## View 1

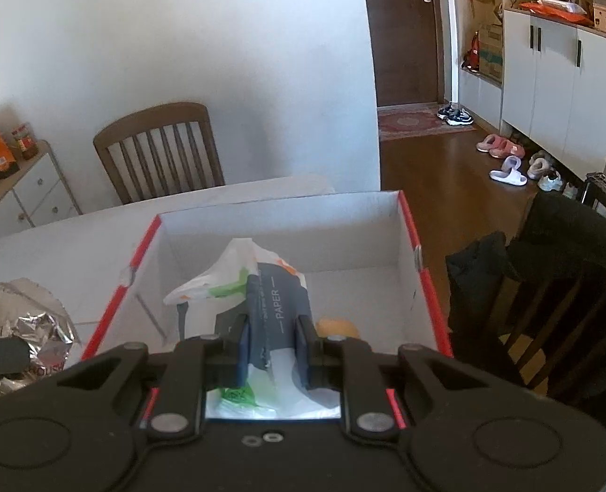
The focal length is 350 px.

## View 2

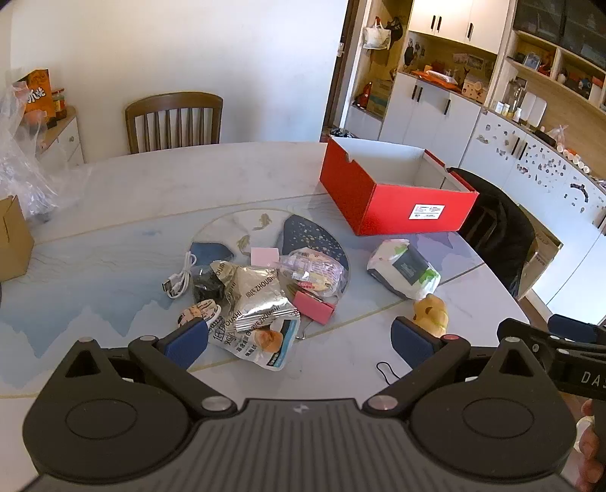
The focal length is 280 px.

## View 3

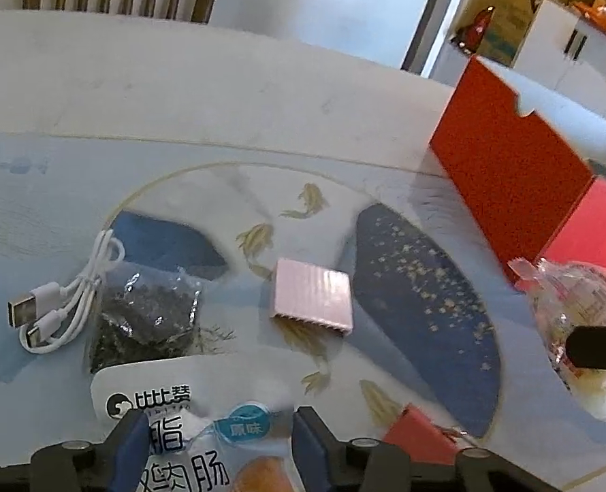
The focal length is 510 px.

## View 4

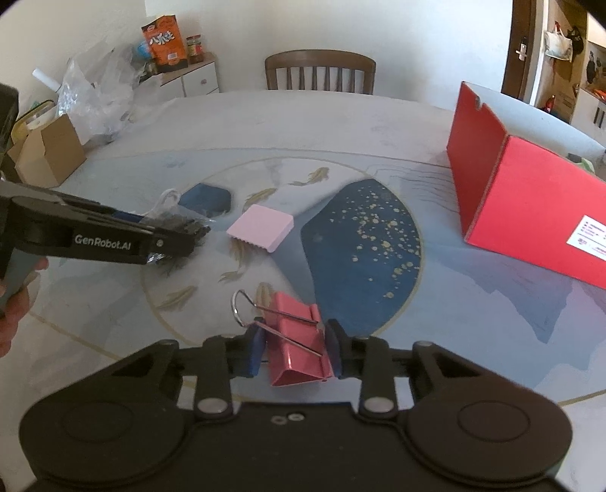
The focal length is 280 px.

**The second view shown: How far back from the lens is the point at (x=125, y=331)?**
About 291 millimetres from the camera.

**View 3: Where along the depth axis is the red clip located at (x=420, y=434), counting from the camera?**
Somewhere near 207 millimetres.

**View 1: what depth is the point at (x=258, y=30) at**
Close to 990 millimetres.

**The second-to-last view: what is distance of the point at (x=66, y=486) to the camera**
Its depth is about 74 millimetres.

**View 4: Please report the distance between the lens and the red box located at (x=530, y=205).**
About 164 millimetres from the camera.

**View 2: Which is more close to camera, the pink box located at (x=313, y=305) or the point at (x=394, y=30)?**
Looks like the pink box located at (x=313, y=305).

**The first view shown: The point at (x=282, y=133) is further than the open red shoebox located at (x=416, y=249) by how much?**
It's 959 millimetres farther away.

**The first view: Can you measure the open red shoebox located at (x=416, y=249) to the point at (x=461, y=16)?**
They're about 2852 millimetres apart.

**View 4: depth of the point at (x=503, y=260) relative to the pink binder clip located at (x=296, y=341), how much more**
Depth difference is 73 millimetres.

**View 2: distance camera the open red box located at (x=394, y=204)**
Somewhere near 467 millimetres.

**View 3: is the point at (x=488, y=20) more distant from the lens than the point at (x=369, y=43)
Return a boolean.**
True

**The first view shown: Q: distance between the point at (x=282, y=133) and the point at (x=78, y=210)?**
About 937 millimetres, straight-line.

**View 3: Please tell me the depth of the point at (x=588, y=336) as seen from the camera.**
About 188 millimetres from the camera.

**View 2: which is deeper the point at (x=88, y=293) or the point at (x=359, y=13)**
The point at (x=359, y=13) is further.

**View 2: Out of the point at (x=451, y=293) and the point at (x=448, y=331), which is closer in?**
The point at (x=448, y=331), by the look of it.

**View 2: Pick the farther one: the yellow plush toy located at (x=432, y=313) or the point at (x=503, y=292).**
Probably the point at (x=503, y=292).

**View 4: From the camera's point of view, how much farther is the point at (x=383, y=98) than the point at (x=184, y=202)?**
221 millimetres, approximately.

